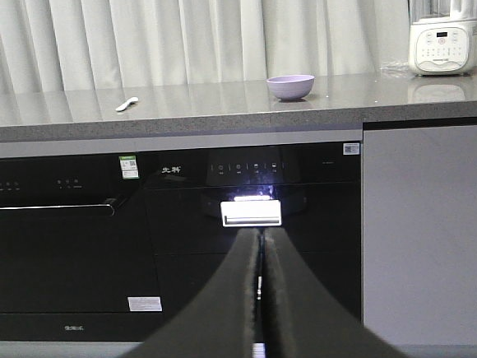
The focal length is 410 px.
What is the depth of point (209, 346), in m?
0.061
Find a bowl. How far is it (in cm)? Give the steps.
Position in the image: (289, 87)
Endpoints: (269, 87), (311, 87)
Size in pixels = 311 - 269 = 42 px
Physical size: about 11.3 cm
Distance = focal length * physical size / size in pixels = 410 * 11.3 / 42 = 110.3 cm
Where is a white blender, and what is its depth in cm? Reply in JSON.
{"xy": [445, 23], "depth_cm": 124.4}
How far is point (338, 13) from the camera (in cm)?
152.1
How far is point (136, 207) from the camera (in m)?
1.095
